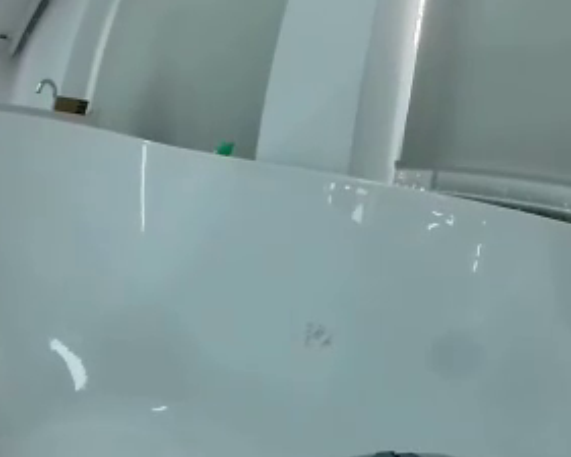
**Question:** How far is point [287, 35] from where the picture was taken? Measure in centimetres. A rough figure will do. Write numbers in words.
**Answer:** fifty-eight centimetres

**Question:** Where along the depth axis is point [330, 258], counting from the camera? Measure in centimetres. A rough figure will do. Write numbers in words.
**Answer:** thirty-eight centimetres

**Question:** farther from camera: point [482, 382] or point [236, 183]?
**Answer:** point [236, 183]

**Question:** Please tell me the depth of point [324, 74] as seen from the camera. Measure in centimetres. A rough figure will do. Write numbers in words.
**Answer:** fifty-two centimetres

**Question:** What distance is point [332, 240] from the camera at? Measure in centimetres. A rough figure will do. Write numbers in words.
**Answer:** thirty-nine centimetres

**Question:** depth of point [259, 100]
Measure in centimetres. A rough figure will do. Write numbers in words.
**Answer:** eighty-six centimetres

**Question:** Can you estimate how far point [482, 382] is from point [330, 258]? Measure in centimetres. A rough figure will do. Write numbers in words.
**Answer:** twenty-three centimetres

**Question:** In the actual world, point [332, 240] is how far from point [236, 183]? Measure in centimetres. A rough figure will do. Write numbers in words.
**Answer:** twenty-one centimetres

